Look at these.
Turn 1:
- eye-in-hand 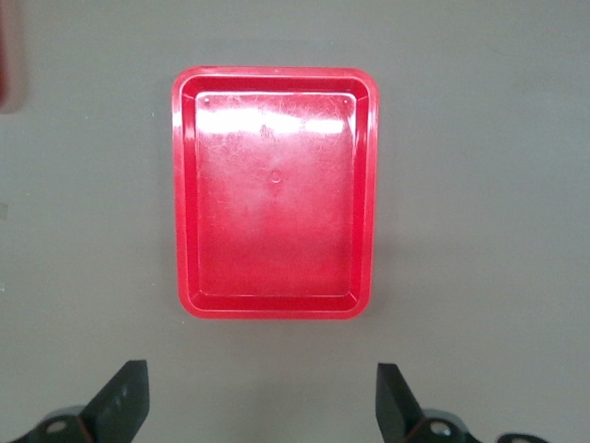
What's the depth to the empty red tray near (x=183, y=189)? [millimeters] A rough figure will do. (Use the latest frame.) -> roughly 511 millimeters
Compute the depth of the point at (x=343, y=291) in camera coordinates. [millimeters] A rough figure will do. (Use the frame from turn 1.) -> roughly 564 millimeters
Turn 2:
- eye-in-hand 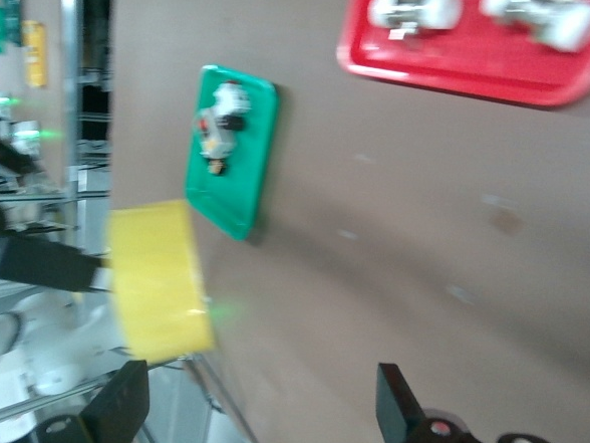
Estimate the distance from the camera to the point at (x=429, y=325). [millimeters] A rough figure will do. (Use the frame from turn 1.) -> roughly 574 millimeters
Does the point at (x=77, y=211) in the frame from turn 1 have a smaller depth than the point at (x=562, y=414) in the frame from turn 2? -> no
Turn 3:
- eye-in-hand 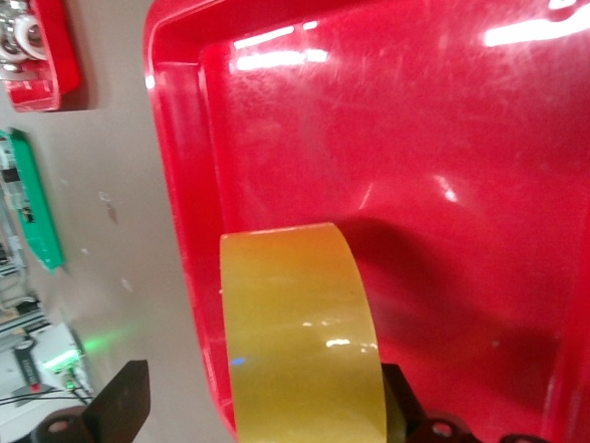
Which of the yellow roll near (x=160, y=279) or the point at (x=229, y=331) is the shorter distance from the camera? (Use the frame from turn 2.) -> the yellow roll near (x=160, y=279)
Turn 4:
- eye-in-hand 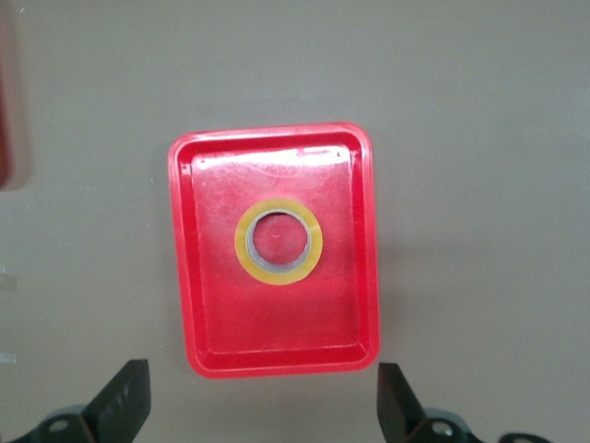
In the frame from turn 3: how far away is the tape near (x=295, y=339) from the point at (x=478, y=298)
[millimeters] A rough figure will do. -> roughly 81 millimeters
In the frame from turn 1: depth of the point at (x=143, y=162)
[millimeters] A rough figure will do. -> roughly 535 millimeters
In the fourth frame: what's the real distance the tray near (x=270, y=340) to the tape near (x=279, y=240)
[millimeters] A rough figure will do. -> roughly 146 millimeters
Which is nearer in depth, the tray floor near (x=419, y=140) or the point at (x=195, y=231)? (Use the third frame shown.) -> the tray floor near (x=419, y=140)
